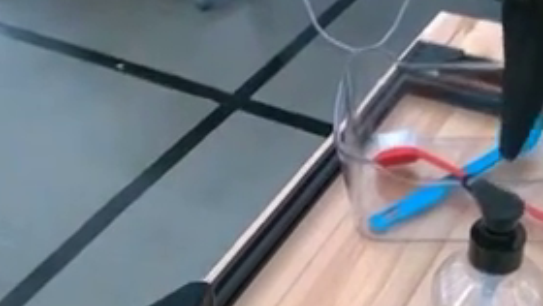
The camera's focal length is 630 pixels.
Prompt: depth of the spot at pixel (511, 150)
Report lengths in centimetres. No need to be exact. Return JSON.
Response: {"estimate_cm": 27}

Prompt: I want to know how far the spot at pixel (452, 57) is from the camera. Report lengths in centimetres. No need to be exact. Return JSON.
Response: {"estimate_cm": 73}

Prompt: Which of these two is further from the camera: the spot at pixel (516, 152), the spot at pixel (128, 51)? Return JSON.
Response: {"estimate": "spot at pixel (128, 51)"}

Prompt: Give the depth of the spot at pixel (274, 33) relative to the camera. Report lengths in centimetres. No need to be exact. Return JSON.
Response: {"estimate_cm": 254}

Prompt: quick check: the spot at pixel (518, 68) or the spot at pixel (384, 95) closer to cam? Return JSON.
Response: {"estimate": "spot at pixel (518, 68)"}

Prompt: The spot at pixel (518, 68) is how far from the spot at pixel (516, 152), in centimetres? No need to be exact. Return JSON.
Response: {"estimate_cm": 4}

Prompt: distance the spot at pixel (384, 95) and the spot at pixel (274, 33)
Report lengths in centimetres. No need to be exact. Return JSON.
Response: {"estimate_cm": 188}

